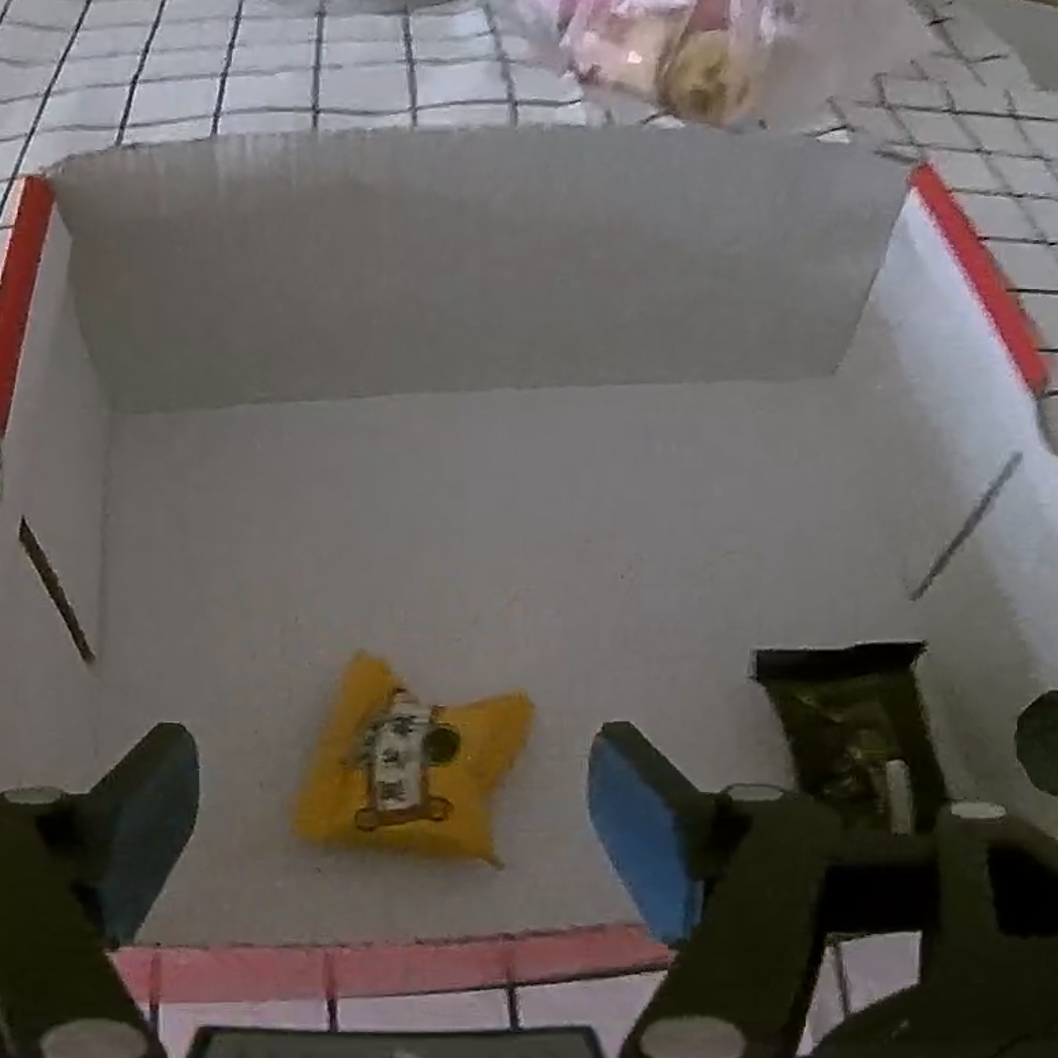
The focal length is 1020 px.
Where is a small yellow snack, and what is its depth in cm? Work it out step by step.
Position in the image: (402, 771)
Edge pixels: (319, 742), (495, 785)
Apparent span = √((495 − 319)² + (785 − 742)²) = 181 px
Physical span ≈ 4.9 cm
Distance = focal length × physical span ÷ apparent span = 1020 × 4.9 ÷ 181 = 27.6 cm
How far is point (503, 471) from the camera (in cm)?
34.2
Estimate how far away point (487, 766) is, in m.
0.267
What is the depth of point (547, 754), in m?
0.284
